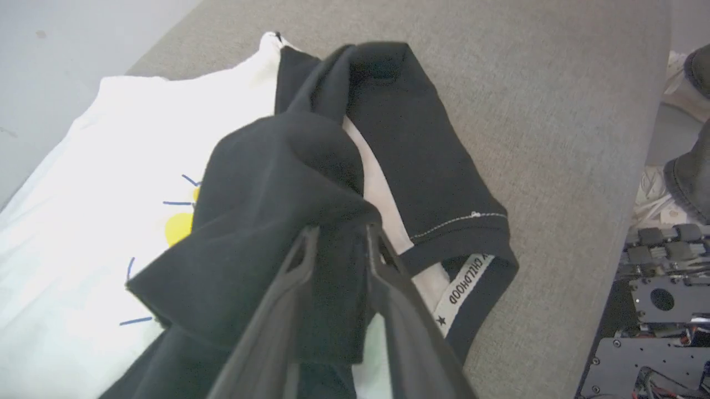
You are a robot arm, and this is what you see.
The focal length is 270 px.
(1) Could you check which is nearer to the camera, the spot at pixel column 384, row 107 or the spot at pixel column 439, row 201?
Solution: The spot at pixel column 439, row 201.
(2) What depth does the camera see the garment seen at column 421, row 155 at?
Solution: 0.170 metres.
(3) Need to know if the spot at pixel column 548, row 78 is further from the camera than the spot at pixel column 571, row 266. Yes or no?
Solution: Yes.
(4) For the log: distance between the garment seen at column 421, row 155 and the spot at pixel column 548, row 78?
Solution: 0.126 metres.
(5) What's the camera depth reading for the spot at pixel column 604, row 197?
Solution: 0.163 metres.
